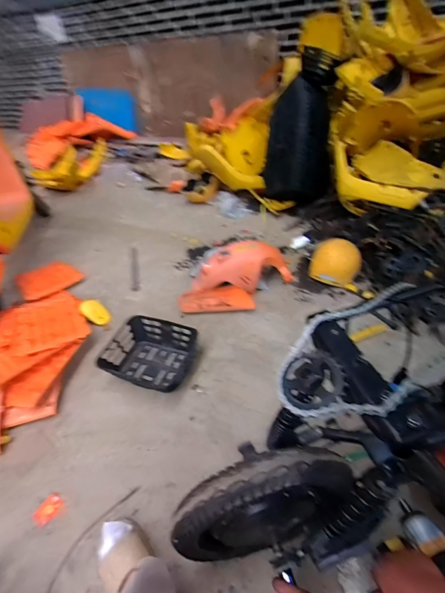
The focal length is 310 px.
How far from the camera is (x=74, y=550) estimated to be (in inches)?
30.85

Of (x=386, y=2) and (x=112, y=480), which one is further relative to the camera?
(x=386, y=2)

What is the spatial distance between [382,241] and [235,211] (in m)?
0.847

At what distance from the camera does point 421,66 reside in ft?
4.165

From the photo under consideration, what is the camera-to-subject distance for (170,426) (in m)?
1.006

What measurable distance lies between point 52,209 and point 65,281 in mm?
850

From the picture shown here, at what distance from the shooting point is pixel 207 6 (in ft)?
6.812

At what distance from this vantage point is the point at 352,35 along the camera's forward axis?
1.546 metres

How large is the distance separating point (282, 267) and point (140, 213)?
3.664 feet

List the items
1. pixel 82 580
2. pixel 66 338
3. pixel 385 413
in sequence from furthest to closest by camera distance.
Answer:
pixel 66 338, pixel 82 580, pixel 385 413

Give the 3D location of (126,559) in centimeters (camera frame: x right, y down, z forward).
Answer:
(-21.5, 59.0, 69.3)

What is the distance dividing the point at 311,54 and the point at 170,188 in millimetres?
1100

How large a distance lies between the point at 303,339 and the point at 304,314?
862mm

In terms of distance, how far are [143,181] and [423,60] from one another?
175.2 centimetres

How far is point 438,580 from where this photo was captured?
42.3cm

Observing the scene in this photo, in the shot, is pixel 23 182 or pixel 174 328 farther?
pixel 23 182

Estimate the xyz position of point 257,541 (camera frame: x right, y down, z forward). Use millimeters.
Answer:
(69, 482, 609)

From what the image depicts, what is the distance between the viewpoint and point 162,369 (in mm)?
1139

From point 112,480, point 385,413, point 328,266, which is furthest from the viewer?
point 328,266

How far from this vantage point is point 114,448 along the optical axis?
0.974 metres

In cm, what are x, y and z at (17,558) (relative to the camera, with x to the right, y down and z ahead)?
(-48.8, 62.5, 73.6)

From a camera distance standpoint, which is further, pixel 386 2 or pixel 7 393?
pixel 386 2

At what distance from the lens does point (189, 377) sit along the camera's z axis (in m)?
1.127
